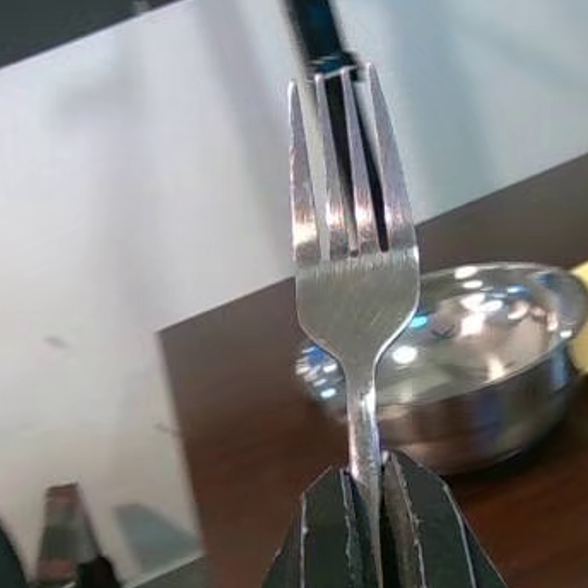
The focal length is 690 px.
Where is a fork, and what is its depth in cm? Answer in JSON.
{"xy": [358, 281], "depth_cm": 12.6}
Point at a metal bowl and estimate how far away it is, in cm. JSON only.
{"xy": [470, 414], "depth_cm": 30.4}
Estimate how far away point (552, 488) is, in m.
0.33
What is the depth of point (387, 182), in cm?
13.2
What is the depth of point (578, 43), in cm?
88.3
